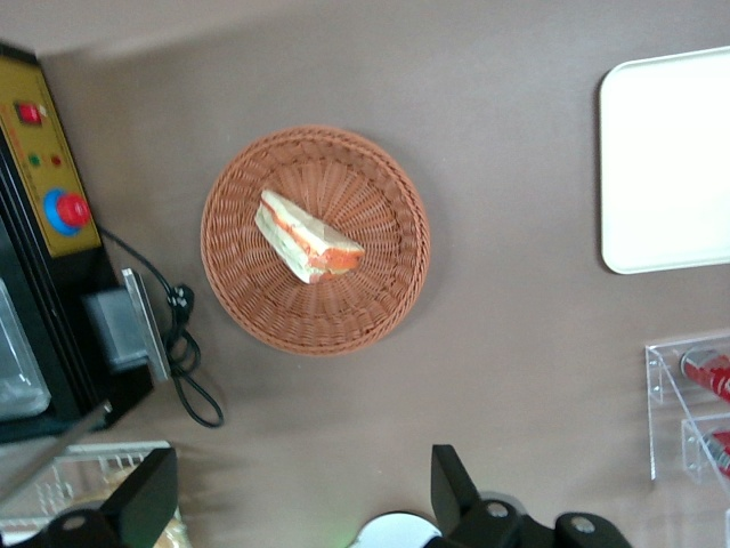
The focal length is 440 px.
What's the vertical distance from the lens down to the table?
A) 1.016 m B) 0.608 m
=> B) 0.608 m
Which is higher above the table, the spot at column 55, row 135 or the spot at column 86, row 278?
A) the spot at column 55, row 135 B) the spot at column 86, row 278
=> B) the spot at column 86, row 278
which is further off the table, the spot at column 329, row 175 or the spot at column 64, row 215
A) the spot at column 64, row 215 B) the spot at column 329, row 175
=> A) the spot at column 64, row 215
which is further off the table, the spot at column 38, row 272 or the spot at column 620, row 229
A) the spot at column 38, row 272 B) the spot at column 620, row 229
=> A) the spot at column 38, row 272
